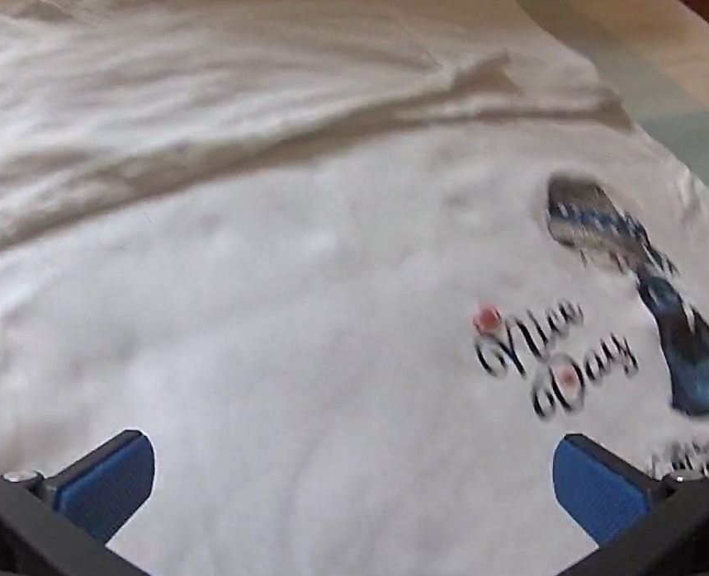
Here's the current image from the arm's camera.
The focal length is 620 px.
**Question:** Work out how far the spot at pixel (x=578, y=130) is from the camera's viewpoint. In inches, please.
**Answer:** Roughly 14.2 in from the viewpoint.

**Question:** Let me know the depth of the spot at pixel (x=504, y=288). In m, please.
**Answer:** Approximately 0.260 m.

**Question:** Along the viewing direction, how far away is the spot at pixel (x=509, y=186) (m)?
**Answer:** Looks like 0.307 m.

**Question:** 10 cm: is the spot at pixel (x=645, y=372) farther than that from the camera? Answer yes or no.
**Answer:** yes

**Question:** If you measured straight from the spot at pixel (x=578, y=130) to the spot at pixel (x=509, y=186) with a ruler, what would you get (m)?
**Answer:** Just about 0.095 m.

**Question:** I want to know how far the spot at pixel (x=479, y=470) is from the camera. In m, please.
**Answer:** The depth is 0.203 m.

